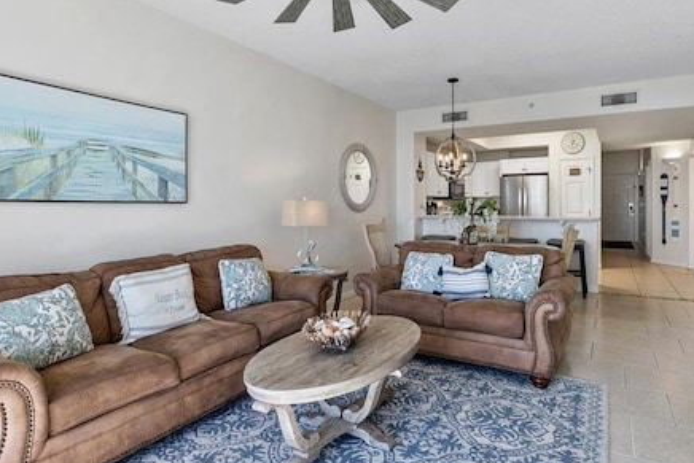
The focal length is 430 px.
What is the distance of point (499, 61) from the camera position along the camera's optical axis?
4.30 metres

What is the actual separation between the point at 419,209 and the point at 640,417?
4.87 m

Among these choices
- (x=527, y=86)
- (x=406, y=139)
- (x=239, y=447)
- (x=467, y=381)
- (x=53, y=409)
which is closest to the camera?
(x=53, y=409)

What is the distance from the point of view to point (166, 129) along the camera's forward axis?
358 centimetres

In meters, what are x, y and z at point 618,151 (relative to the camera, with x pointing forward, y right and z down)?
(10.42, 7.11, -2.08)

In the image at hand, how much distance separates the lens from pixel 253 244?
14.5ft

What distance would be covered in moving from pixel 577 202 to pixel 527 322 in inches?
212

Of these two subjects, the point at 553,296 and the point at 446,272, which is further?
the point at 446,272

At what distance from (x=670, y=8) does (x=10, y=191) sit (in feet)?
15.4

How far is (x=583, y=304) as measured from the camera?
5256 millimetres

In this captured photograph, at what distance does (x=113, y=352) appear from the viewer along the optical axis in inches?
97.5

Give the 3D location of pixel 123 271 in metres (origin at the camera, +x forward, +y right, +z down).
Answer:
(3.02, -1.43, 0.25)

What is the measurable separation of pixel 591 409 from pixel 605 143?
7177 millimetres

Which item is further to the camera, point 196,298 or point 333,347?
point 196,298

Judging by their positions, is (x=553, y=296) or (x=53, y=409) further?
(x=553, y=296)

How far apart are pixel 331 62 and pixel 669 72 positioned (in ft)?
12.3

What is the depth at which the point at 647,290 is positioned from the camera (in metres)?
5.87

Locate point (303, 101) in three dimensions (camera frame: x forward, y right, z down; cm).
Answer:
(492, -47, -149)

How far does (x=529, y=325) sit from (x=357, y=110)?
3.92 m

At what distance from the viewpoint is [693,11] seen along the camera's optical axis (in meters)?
3.00

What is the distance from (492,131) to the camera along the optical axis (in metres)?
6.34

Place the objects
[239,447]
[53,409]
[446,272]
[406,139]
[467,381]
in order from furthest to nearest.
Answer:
[406,139] → [446,272] → [467,381] → [239,447] → [53,409]

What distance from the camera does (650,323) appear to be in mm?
4262
